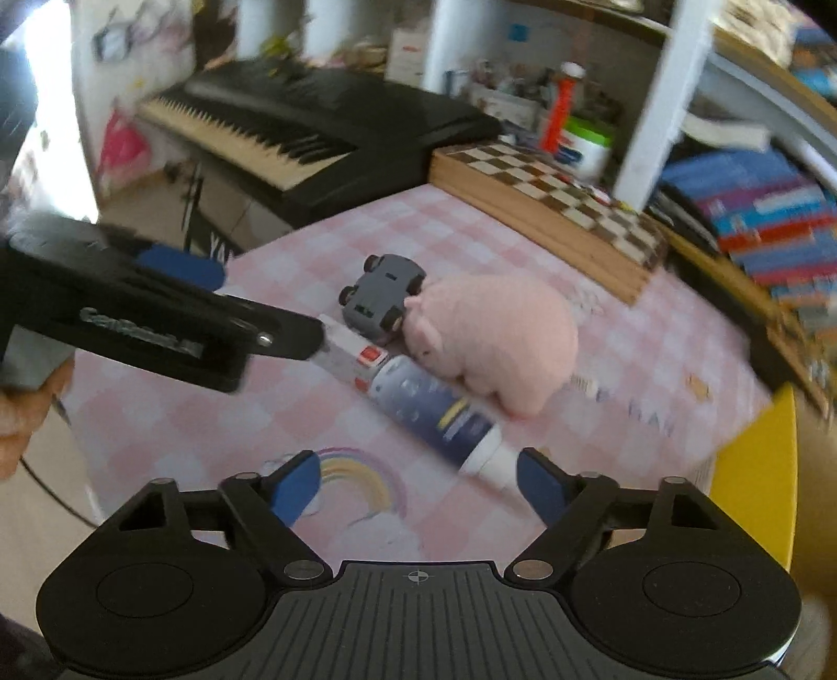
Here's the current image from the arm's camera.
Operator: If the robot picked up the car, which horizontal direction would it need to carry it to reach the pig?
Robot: right
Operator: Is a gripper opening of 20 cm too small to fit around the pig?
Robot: no
